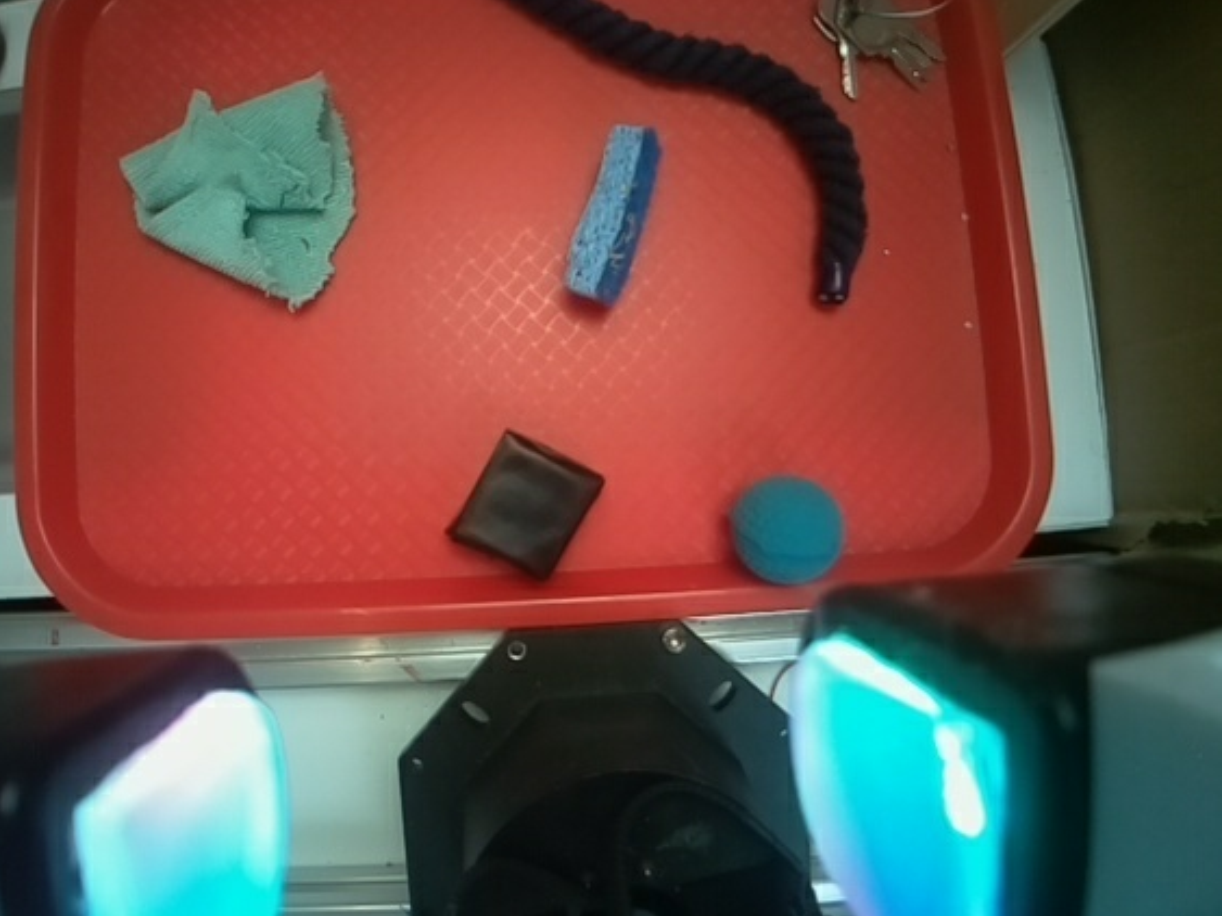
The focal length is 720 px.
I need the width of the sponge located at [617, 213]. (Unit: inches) 0.9 in
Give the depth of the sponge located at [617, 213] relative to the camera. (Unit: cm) 25.8 cm
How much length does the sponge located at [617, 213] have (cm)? 6.7 cm
